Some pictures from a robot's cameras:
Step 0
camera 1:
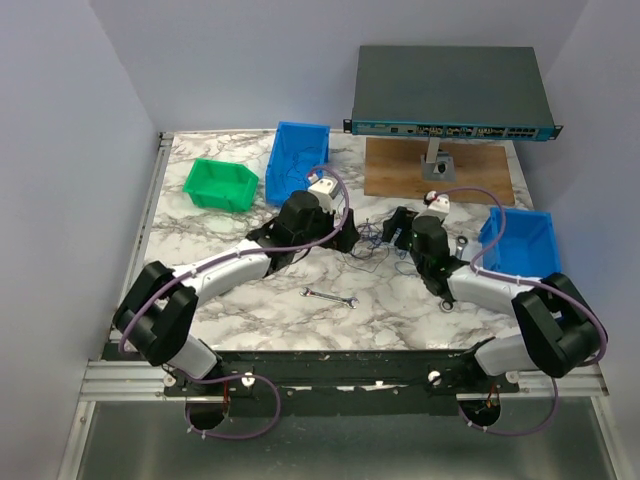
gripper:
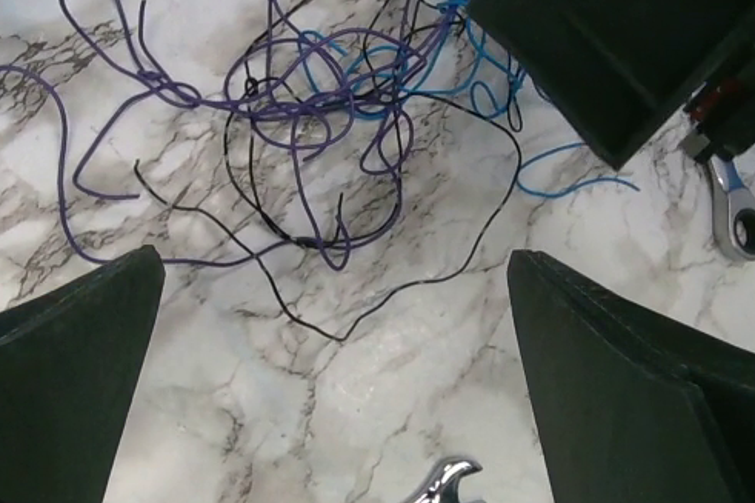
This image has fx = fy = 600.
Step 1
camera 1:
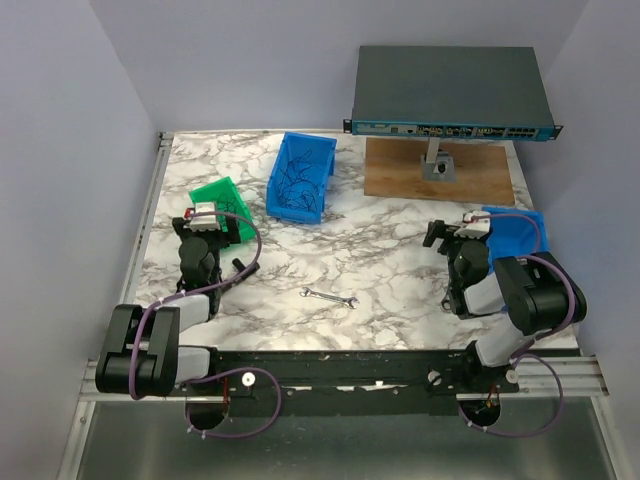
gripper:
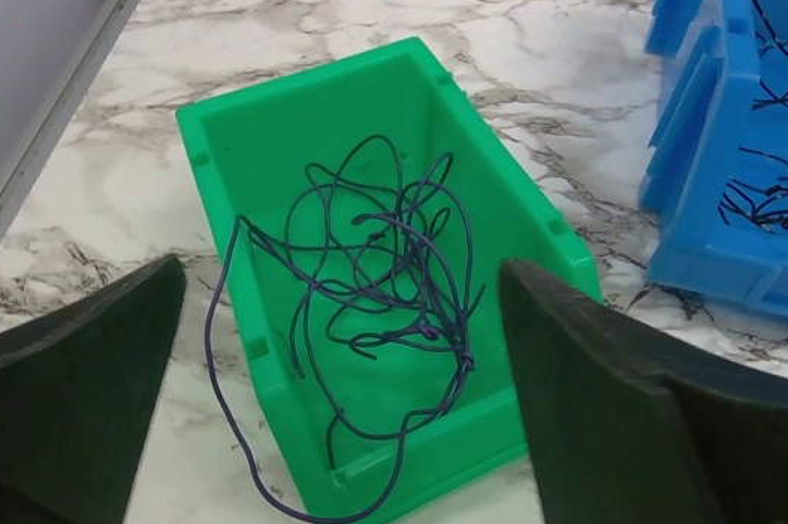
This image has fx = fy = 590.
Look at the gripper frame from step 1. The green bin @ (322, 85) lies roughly 141 millimetres from the fingertips.
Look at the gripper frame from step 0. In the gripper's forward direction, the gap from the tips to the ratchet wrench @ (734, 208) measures 143 millimetres.
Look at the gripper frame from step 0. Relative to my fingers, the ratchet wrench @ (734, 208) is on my right.
